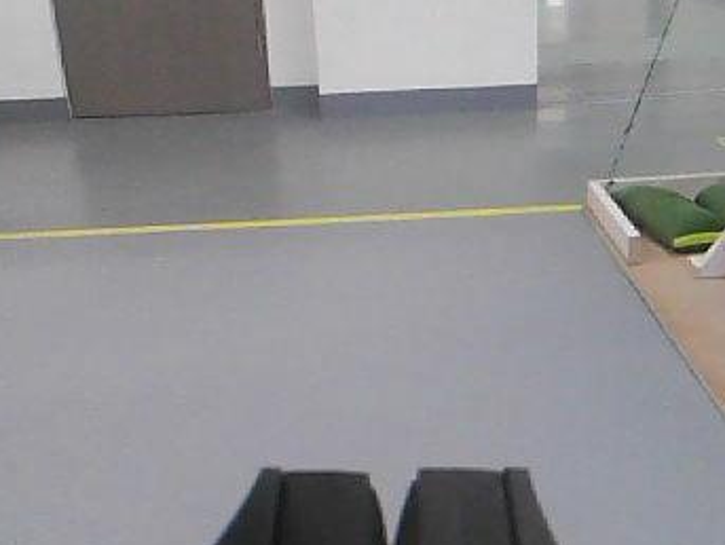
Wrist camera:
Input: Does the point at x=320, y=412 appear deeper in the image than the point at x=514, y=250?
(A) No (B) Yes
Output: (A)
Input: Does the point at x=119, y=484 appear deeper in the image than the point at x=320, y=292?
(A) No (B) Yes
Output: (A)
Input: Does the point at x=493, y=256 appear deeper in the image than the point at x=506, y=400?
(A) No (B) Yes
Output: (B)
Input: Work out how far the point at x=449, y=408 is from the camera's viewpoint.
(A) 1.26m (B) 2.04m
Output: (B)
